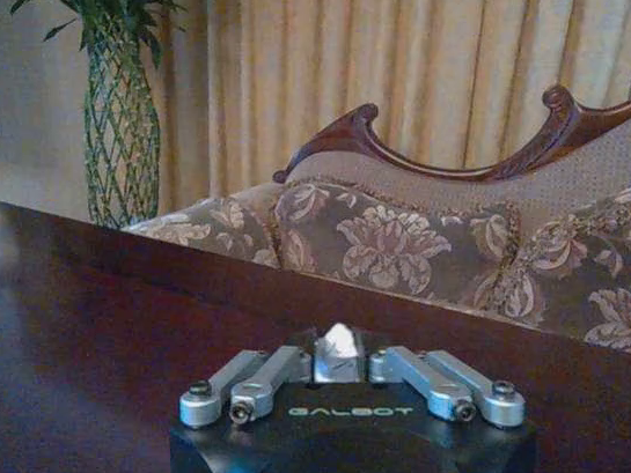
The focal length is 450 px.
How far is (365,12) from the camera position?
6.341 feet

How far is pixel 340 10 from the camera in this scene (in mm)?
1983

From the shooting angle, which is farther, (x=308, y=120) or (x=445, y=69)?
(x=308, y=120)

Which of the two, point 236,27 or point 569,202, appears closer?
point 569,202

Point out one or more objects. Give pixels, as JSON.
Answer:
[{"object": "small white paper wad", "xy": [340, 350]}]

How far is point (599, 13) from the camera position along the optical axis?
60.80 inches

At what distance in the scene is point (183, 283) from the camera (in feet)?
1.11

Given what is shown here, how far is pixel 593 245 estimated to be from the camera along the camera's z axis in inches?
41.10

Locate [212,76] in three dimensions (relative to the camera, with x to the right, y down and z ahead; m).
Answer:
(-0.526, -0.817, 2.312)

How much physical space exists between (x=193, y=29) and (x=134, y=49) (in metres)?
0.65

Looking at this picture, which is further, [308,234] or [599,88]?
[599,88]

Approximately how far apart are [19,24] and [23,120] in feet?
1.49

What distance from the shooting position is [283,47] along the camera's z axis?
215.9 cm

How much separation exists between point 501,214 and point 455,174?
0.24m

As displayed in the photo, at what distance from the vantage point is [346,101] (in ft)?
6.88

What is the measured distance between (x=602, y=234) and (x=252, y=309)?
102.1cm

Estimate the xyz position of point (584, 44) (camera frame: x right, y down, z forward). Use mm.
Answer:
(946, -678, 1591)

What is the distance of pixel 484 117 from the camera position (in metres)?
1.83
